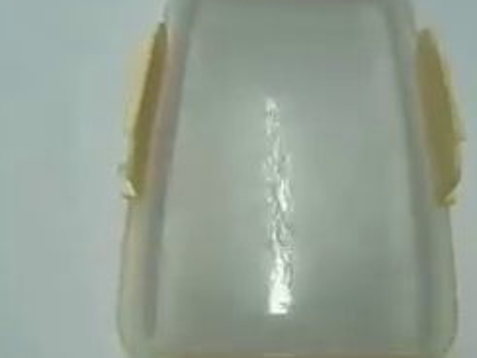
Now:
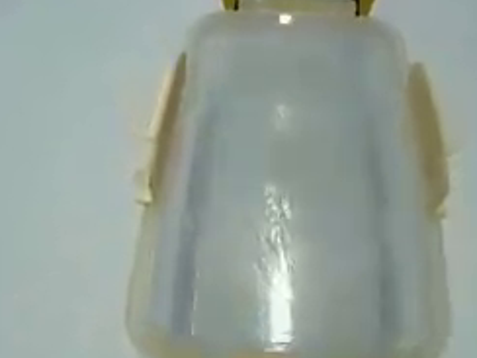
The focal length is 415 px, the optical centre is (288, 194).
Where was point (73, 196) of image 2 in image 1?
out of view
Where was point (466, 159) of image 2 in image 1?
out of view
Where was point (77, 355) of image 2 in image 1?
out of view
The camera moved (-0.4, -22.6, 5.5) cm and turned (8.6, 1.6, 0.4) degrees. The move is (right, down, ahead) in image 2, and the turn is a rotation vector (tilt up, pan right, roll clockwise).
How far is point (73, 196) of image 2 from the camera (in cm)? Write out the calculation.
Same point in image 1: out of view, so can't triangulate
Estimated depth ≈ 22.0 cm
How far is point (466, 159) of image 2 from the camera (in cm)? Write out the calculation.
Same point in image 1: out of view, so can't triangulate
Estimated depth ≈ 24.3 cm
